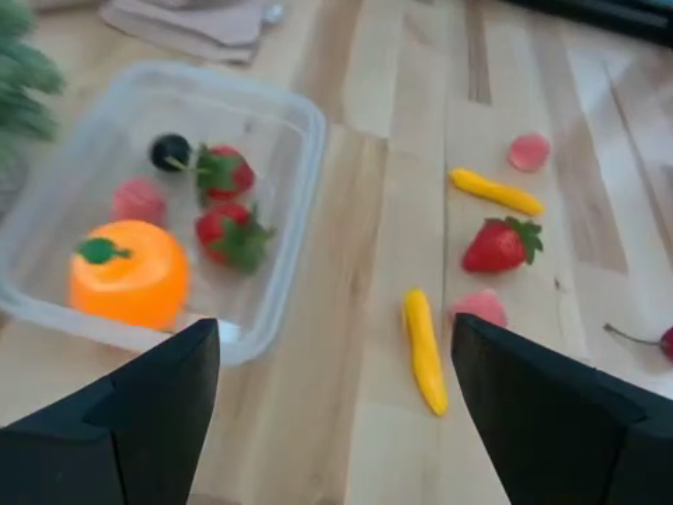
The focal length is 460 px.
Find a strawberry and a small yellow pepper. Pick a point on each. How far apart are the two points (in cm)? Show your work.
Strawberry: at (506, 244), depth ≈ 26.7 cm
Small yellow pepper: at (473, 183), depth ≈ 32.0 cm
Offset in the image plane ≈ 4.5 cm
Depth offset = 32.0 - 26.7 = 5.3 cm
Straight-line distance = sqrt(offset in the image plane^2 + depth offset^2) = sqrt(4.5^2 + 5.3^2) = 7.0 cm
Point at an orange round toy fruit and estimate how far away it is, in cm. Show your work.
Position in the image: (129, 260)
Opposite edges: (71, 259), (186, 283)
Apparent size = sqrt((186 - 71)^2 + (283 - 259)^2) = 117 px
Physical size ≈ 5.0 cm
Distance from the camera = focal length * physical size / apparent size = 460 * 5.0 / 117 = 19.7 cm
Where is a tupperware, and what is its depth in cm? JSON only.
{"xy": [267, 125], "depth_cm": 33.2}
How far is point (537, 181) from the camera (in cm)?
34.6
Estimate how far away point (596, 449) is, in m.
0.062
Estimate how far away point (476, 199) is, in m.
0.324
